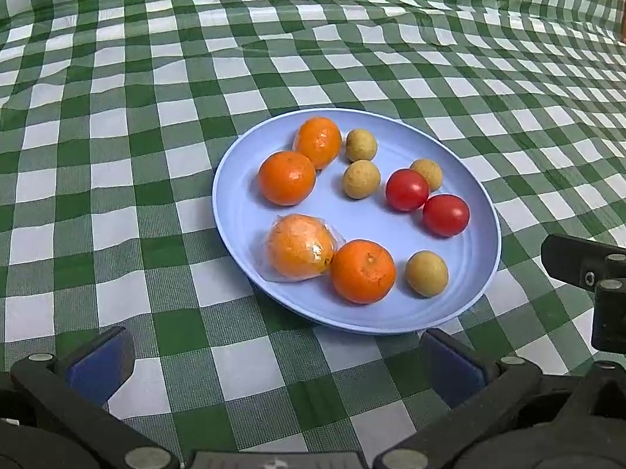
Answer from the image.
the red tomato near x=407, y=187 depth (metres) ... 0.31
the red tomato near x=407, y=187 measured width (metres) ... 0.03
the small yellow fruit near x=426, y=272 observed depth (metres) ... 0.26
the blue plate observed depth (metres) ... 0.30
